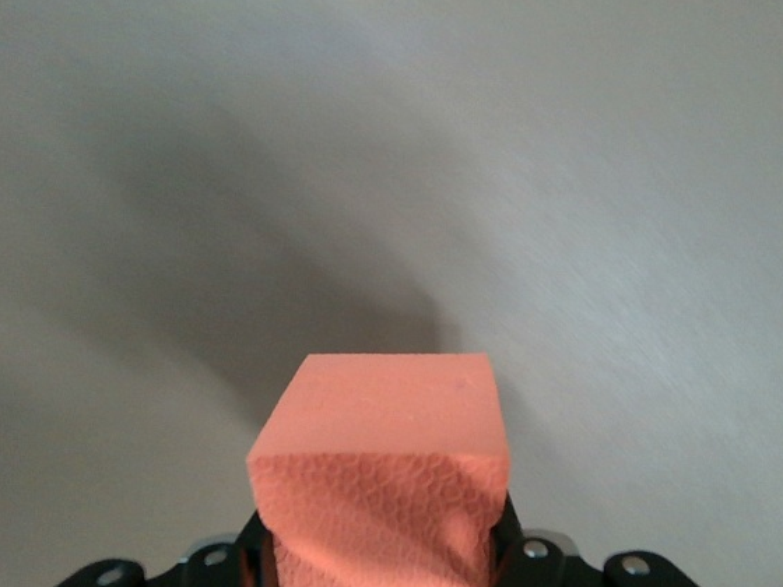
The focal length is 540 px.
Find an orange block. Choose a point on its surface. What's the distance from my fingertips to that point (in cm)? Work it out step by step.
Where the fingertips would meet: pixel (390, 498), depth ≈ 16.4 cm
Orange block: pixel (381, 453), depth ≈ 11.8 cm
Forward = object depth − fingertip depth = 11.8 − 16.4 = -4.6 cm
Right of the fingertips ≈ 0.1 cm
Down from the fingertips ≈ -2.7 cm
Distance = √(forward² + right² + down²) = √((-4.6)² + 0.1² + (-2.7)²) = 5.3 cm
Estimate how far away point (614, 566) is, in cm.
10.7
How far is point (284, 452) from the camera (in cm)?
11.8
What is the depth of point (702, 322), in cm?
20.8
